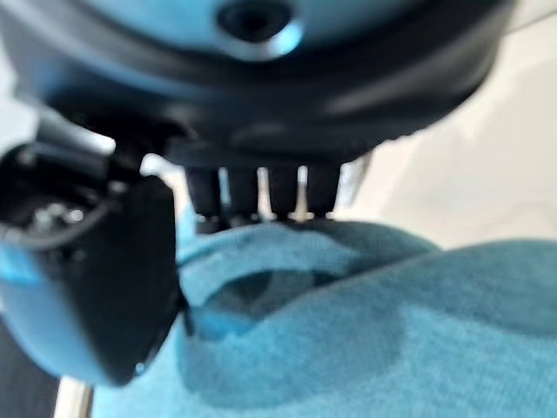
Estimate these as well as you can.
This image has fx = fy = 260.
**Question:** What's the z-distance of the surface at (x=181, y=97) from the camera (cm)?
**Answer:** 5.2 centimeters

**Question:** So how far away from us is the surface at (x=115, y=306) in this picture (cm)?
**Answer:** 6.6 centimeters

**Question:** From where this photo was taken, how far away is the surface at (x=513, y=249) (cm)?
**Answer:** 9.6 centimeters

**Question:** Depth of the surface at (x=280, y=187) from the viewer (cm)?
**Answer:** 12.9 centimeters

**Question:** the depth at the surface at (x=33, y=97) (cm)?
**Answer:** 5.5 centimeters

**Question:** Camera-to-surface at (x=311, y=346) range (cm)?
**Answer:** 8.7 centimeters

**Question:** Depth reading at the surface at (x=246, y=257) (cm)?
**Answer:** 10.6 centimeters

